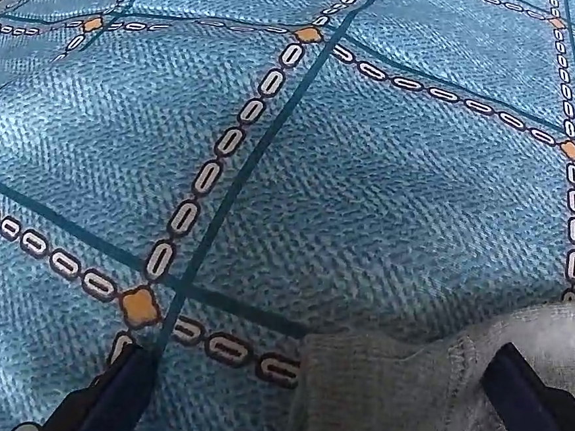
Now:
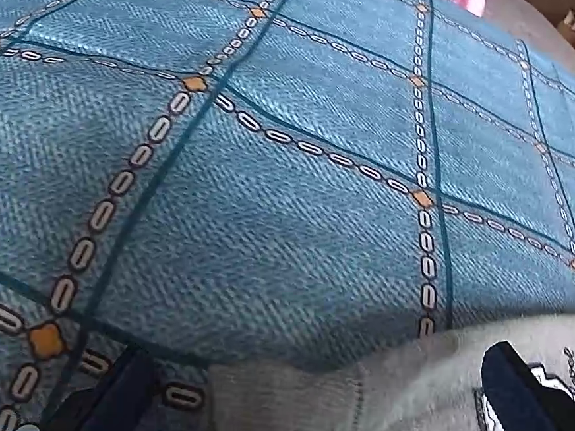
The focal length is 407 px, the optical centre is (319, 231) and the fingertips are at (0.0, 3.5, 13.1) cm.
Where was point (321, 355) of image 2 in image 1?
[448, 335]
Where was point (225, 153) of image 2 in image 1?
[347, 103]
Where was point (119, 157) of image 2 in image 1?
[226, 114]
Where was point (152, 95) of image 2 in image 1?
[261, 50]
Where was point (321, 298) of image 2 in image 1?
[451, 265]
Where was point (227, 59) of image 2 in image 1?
[345, 8]
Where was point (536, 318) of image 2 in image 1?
out of view
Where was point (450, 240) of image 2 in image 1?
out of view
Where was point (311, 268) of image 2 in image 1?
[444, 227]
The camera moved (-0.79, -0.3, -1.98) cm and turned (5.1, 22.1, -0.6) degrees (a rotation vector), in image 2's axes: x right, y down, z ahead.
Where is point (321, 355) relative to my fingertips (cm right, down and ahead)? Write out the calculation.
In image 1: (448, 335)
Lens distortion: too large to triangulate
Depth ≈ 13.6 cm
Right of the camera ≈ 0.1 cm
Down from the camera ≈ 4.3 cm
Offset = (right, down, depth) - fingertips = (0.1, 4.3, 13.6) - (0.0, 3.5, 13.1) = (0.1, 0.8, 0.5) cm
Would the fingertips close on that exact spot? yes
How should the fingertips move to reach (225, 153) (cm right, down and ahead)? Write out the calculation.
In image 1: (347, 103)
Lens distortion: too large to triangulate
Depth ≈ 17.1 cm
Right of the camera ≈ -4.1 cm
Down from the camera ≈ -3.4 cm
Offset = (right, down, depth) - fingertips = (-4.1, -3.4, 17.1) - (0.0, 3.5, 13.1) = (-4.1, -6.9, 4.0) cm
Would the fingertips close on that exact spot? no
